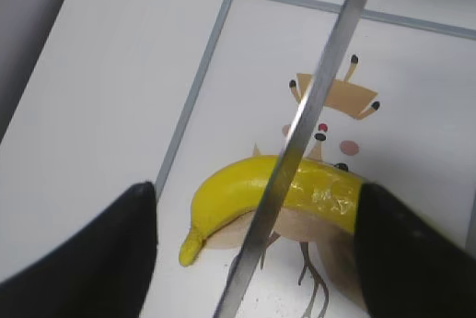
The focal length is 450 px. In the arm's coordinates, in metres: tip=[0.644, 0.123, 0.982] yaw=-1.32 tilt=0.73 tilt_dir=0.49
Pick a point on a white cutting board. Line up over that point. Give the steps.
White cutting board: at (421, 145)
Spot straight below the gripper: (310, 245)
Error right in the image ≈ 0.075 m
Error up in the image ≈ 0.063 m
Image right, in the arm's axes = (cos(yaw), sin(yaw)) = (cos(-1.32), sin(-1.32)) = (0.248, -0.969)
Image up, in the arm's axes = (-sin(yaw), cos(yaw)) = (0.969, 0.248)
Move = error right * image right + error up * image up = 0.075 * (0.248, -0.969) + 0.063 * (0.969, 0.248) = (0.080, -0.057) m
Target = tip + move = (0.644, 0.123) + (0.080, -0.057) = (0.724, 0.066) m
Length of the move = sqrt(0.080^2 + (-0.057)^2) = 0.098 m
Lined up before the move (within 0.02 m)? 0.098 >= 0.02, so no
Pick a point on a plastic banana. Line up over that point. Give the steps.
Plastic banana: at (324, 191)
Spot straight below the gripper: (310, 245)
Error right in the image ≈ 0.011 m
Error up in the image ≈ 0.031 m
Image right, in the arm's axes = (cos(yaw), sin(yaw)) = (cos(-1.32), sin(-1.32)) = (0.248, -0.969)
Image up, in the arm's axes = (-sin(yaw), cos(yaw)) = (0.969, 0.248)
Move = error right * image right + error up * image up = 0.011 * (0.248, -0.969) + 0.031 * (0.969, 0.248) = (0.033, -0.003) m
Target = tip + move = (0.644, 0.123) + (0.033, -0.003) = (0.677, 0.120) m
Length of the move = sqrt(0.033^2 + (-0.003)^2) = 0.033 m
Lined up before the move (within 0.02 m)? 0.033 >= 0.02, so no
